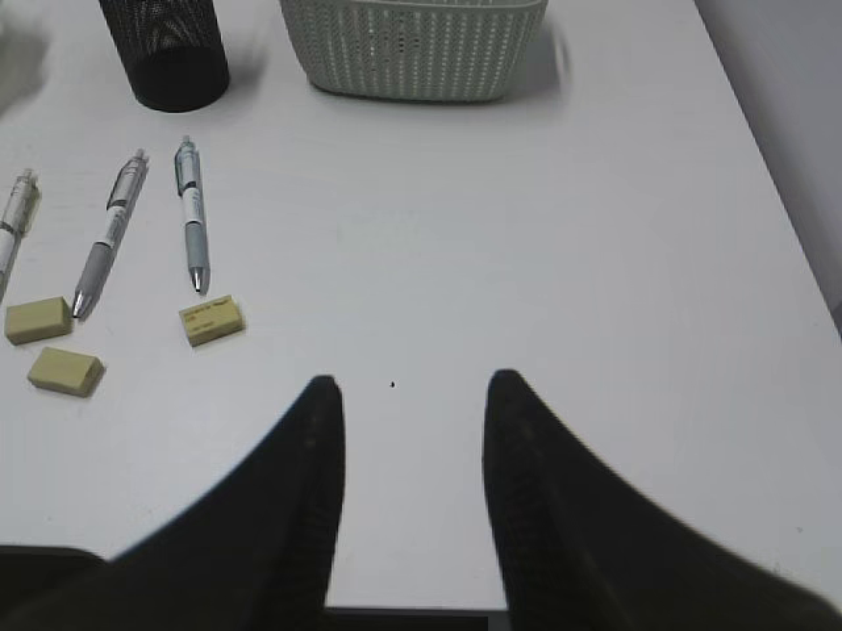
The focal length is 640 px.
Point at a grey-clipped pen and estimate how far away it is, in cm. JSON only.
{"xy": [133, 174], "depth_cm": 45.0}
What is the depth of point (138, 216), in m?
0.43
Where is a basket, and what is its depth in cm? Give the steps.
Position in the image: (382, 49)
Opposite edges: (295, 50), (524, 50)
Apparent size = 524 - 295 = 229 px
True size ≈ 17.1 cm
Distance = focal length × true size / apparent size = 640 × 17.1 / 229 = 47.8 cm
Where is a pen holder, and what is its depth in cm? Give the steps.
Position in the image: (167, 40)
Opposite edges: (123, 60), (220, 37)
Apparent size = √((220 - 123)² + (60 - 37)²) = 100 px
True size ≈ 7.1 cm
Distance = focal length × true size / apparent size = 640 × 7.1 / 100 = 45.4 cm
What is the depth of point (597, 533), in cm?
7.1
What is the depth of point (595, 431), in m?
0.36
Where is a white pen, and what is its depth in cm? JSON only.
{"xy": [24, 193], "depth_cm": 43.7}
